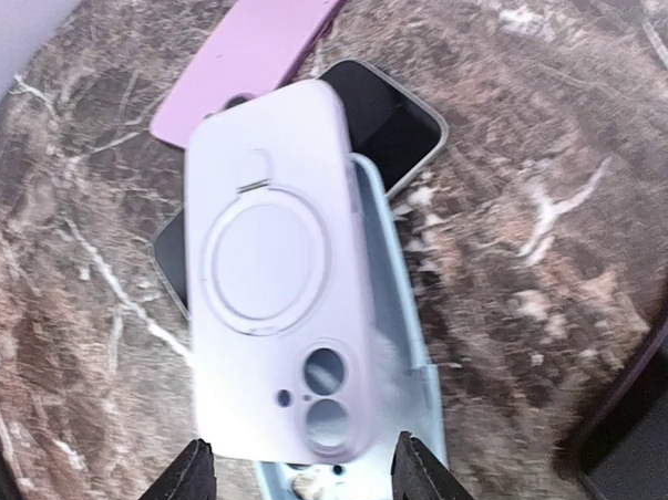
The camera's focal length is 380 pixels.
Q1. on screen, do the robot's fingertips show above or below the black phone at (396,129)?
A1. below

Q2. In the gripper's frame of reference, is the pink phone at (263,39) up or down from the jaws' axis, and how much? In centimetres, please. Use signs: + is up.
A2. 12

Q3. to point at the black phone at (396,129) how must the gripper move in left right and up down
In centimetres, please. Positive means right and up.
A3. 4, 7

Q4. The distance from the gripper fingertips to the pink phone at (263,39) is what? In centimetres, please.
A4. 21

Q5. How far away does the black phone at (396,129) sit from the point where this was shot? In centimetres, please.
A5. 16

